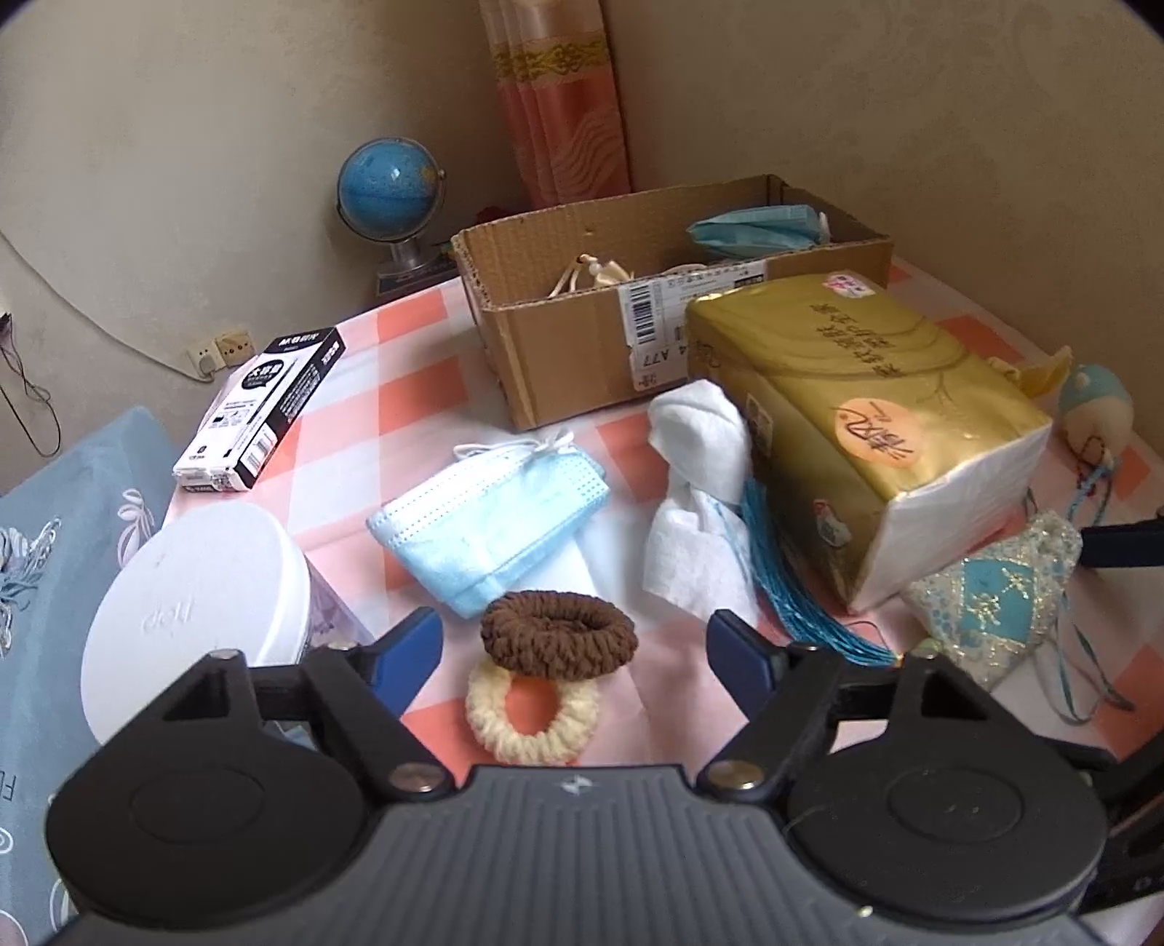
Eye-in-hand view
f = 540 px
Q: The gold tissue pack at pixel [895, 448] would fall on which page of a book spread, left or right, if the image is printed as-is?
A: right
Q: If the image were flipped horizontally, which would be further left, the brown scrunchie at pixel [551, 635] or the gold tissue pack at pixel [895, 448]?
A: the gold tissue pack
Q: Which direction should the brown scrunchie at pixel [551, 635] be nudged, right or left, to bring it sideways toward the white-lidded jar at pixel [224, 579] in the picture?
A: left
